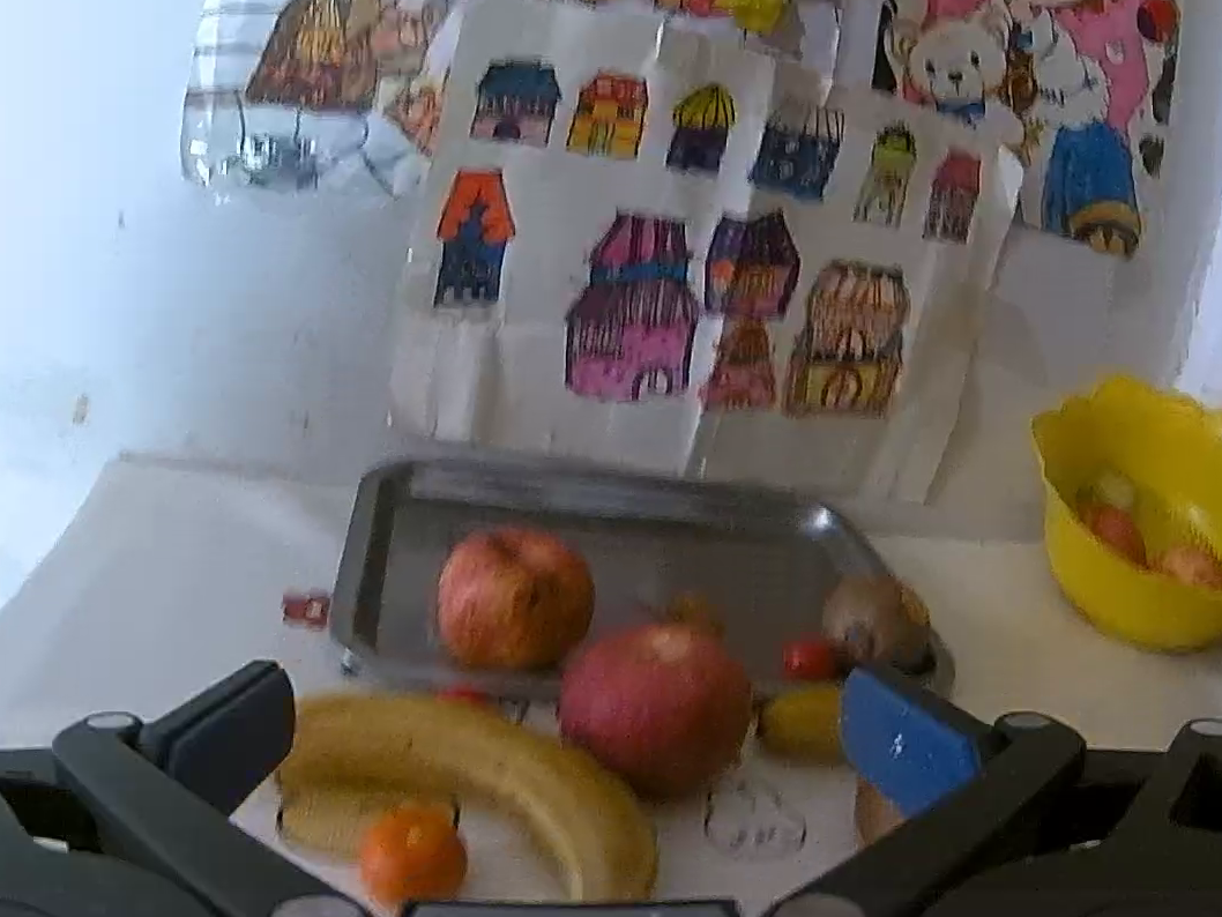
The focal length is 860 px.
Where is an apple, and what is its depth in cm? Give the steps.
Location: (515, 598)
Endpoints: (436, 598), (593, 602)
Span in pixels = √((593 - 436)² + (602 - 598)²) = 157 px
Real span ≈ 6.6 cm
Distance from the camera = focal length · real span / span in pixels = 860 · 6.6 / 157 = 36.2 cm
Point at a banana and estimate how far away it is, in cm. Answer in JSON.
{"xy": [469, 766], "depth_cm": 27.3}
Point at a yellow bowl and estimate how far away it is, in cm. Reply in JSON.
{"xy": [1174, 517], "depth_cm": 53.7}
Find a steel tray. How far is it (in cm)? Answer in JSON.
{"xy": [631, 500], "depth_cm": 52.9}
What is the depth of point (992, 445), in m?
0.568
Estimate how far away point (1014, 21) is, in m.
0.458
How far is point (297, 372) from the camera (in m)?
0.493
